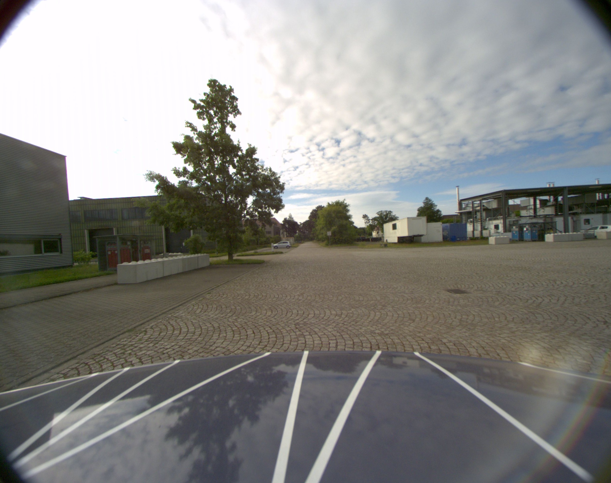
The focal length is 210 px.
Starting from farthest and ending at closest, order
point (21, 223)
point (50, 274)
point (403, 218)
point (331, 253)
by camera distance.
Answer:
point (403, 218) > point (331, 253) > point (21, 223) > point (50, 274)

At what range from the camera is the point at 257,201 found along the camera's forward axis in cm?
1542

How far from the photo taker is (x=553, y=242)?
23.4 metres

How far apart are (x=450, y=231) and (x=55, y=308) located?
37699mm

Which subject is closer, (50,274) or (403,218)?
(50,274)

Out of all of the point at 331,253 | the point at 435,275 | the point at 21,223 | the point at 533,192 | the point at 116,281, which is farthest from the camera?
the point at 533,192

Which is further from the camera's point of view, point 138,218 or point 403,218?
point 138,218

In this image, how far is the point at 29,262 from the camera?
1390 centimetres

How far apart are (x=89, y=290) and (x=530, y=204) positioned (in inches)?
2239

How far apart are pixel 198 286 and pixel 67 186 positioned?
55.8 feet

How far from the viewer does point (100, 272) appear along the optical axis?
13.0m

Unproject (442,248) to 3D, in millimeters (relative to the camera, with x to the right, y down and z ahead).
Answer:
(14708, 478, 23282)

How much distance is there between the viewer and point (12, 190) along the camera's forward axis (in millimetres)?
13232

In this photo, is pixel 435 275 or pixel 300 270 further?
pixel 300 270

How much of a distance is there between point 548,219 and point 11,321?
163ft

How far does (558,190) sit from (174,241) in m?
57.8

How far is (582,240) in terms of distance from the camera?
2292 cm

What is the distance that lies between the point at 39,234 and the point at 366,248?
30795mm

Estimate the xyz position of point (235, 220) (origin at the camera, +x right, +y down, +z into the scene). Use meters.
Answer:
(-5.03, -1.67, 15.16)

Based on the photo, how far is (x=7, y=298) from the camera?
23.9ft

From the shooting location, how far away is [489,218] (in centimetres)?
3166

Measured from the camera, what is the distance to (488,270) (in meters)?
9.56

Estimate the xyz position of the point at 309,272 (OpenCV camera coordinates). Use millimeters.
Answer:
(150, 1520, 11641)
